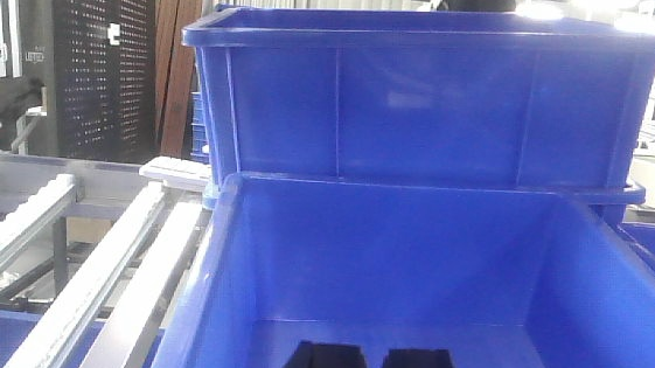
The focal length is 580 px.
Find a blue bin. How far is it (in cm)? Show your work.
Position in the image: (450, 98)
Opposite edges: (203, 95), (644, 104)
Apparent size = √((644 - 203)² + (104 - 95)²) = 441 px
Actual size ≈ 43.5 cm
Distance from the camera = focal length × actual size / apparent size = 580 × 43.5 / 441 = 57.2 cm
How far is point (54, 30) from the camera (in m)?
1.900
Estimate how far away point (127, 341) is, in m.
0.566
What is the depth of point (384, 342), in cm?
61.2
